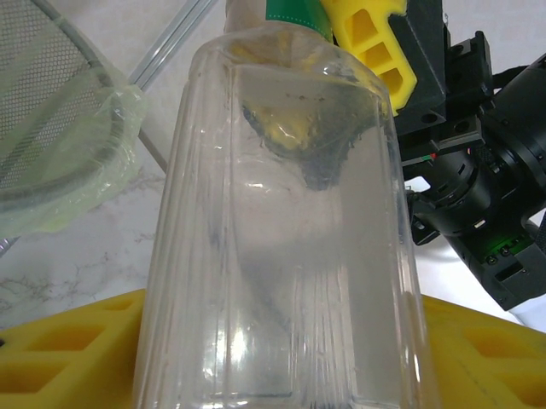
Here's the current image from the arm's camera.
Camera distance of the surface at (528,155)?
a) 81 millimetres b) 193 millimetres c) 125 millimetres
b
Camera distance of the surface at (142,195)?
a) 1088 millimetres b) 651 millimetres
b
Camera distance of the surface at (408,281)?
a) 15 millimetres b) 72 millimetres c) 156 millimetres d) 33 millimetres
b
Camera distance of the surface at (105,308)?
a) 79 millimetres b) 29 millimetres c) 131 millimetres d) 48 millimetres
a
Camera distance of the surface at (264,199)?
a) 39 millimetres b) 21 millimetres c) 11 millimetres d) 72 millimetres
d
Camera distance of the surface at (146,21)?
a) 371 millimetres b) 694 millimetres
b
